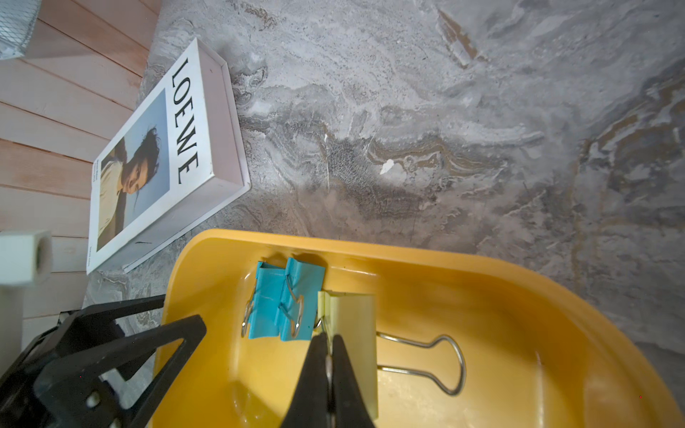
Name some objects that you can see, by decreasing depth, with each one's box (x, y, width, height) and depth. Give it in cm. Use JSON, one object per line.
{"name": "white book", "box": [87, 39, 163, 234], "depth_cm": 24.5}
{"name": "blue binder clip", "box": [241, 258, 84, 83], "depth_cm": 17.9}
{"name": "yellow plastic bin", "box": [152, 230, 533, 198], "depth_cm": 11.9}

